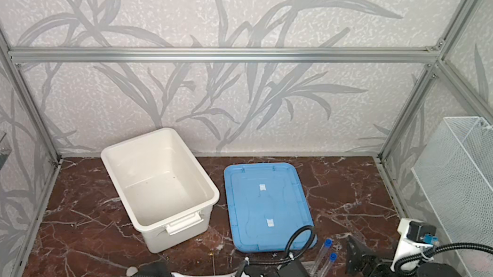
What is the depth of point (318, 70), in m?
1.036
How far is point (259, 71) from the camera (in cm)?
103.5
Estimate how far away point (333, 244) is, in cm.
101.2
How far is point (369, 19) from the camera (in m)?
0.917
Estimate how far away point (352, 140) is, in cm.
124.9
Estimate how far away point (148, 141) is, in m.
1.058
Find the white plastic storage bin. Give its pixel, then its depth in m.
(170, 197), 1.118 m
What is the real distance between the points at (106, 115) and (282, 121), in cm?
59.3
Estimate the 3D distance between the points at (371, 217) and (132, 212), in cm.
73.1
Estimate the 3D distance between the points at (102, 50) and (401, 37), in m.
0.829
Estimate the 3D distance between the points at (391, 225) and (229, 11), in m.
0.782
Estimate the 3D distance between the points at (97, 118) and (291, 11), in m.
0.682
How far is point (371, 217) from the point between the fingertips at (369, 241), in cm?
43.2
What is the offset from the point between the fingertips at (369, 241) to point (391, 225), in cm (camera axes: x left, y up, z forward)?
-24.2, -1.1, 36.8
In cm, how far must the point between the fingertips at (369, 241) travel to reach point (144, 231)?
50.3
